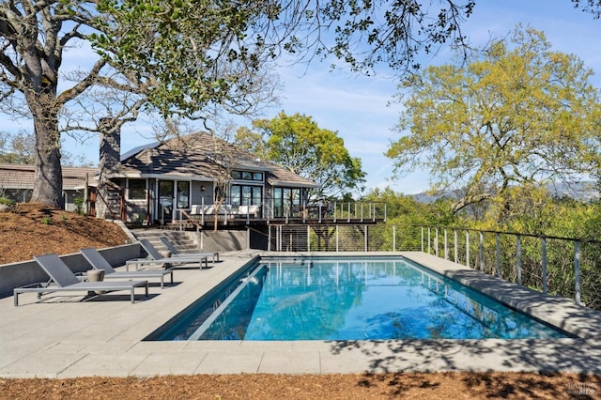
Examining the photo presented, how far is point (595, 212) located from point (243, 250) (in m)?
14.1

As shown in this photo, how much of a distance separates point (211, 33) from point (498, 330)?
665 centimetres

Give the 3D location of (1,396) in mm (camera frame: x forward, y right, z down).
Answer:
(3967, -2645, 1740)

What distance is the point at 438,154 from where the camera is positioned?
69.7ft

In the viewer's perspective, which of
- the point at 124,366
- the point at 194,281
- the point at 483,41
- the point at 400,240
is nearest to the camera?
the point at 124,366

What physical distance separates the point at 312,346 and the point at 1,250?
9.31 meters

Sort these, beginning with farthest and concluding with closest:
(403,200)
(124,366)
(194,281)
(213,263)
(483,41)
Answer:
(403,200), (213,263), (194,281), (483,41), (124,366)

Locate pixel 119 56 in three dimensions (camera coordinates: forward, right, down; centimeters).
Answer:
(511, -206, -163)

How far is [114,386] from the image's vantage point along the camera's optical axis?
4250mm

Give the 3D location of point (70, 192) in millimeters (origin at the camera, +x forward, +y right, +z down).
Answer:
(32312, -16538, -575)

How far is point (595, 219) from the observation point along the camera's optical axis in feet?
35.8

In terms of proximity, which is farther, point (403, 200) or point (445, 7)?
point (403, 200)

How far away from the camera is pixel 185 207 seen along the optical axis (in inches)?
974

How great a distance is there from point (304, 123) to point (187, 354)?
32926 millimetres

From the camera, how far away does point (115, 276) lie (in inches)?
390

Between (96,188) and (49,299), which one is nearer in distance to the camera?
(49,299)

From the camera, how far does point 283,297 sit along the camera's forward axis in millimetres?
11523

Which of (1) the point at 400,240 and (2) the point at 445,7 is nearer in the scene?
(2) the point at 445,7

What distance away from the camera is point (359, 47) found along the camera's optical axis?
691cm

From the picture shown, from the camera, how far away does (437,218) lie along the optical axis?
19391mm

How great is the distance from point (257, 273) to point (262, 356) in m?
10.3

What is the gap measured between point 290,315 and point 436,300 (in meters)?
3.73

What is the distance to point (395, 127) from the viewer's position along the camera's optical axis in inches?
891
